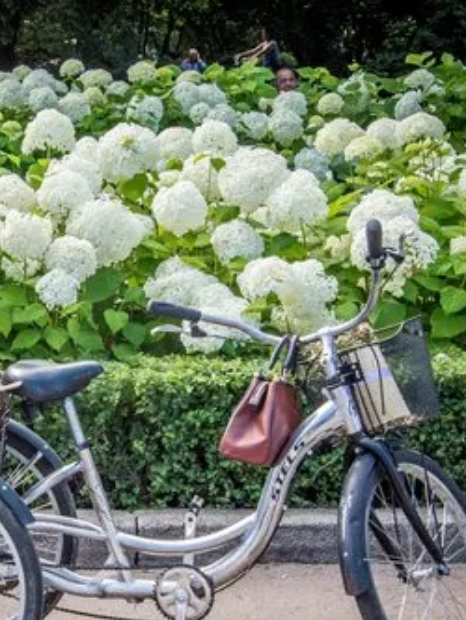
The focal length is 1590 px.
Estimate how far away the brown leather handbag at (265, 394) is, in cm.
450.4
